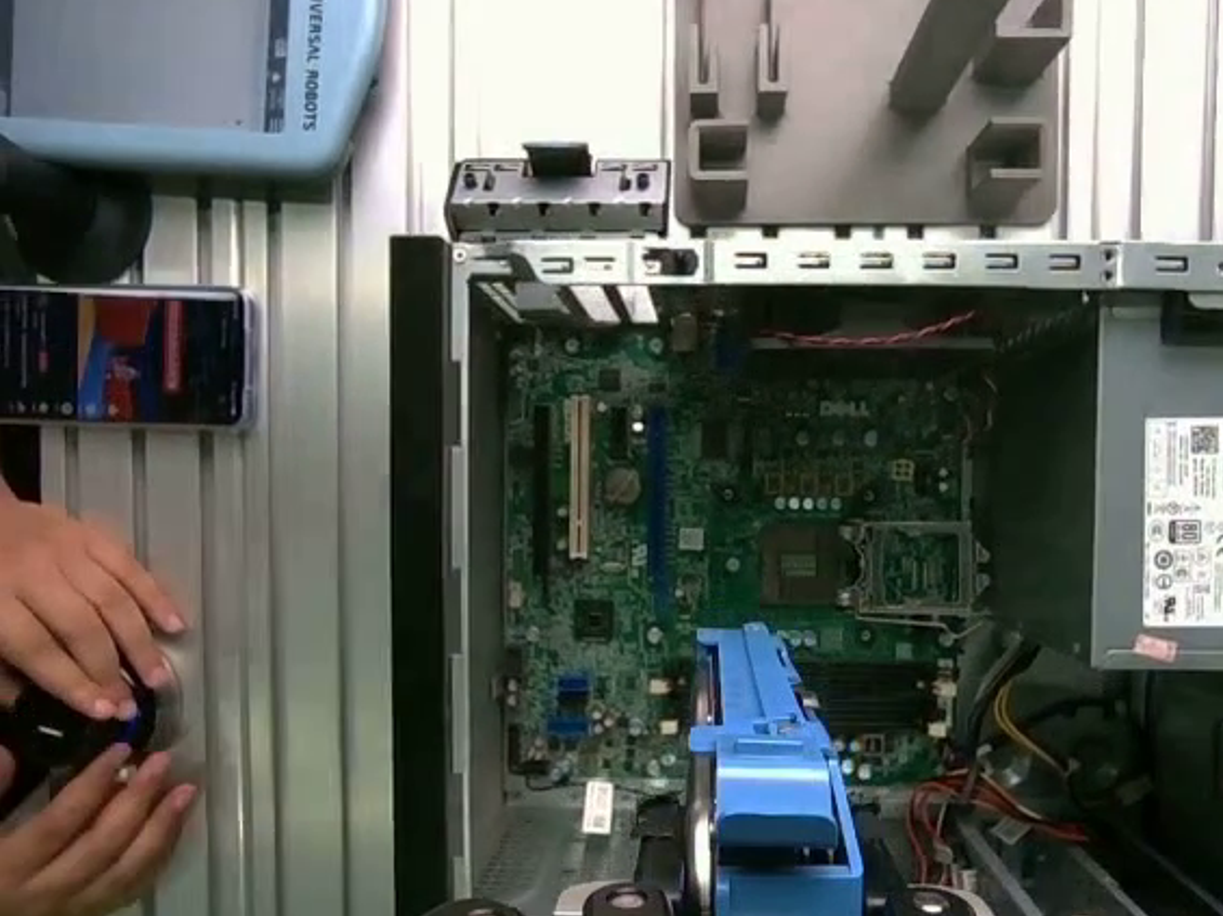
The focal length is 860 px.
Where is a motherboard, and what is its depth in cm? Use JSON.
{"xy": [706, 481], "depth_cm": 45.7}
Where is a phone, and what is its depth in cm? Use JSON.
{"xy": [120, 356], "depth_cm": 46.8}
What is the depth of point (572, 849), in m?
0.413
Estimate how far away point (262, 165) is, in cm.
44.2
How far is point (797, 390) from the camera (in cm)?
45.4
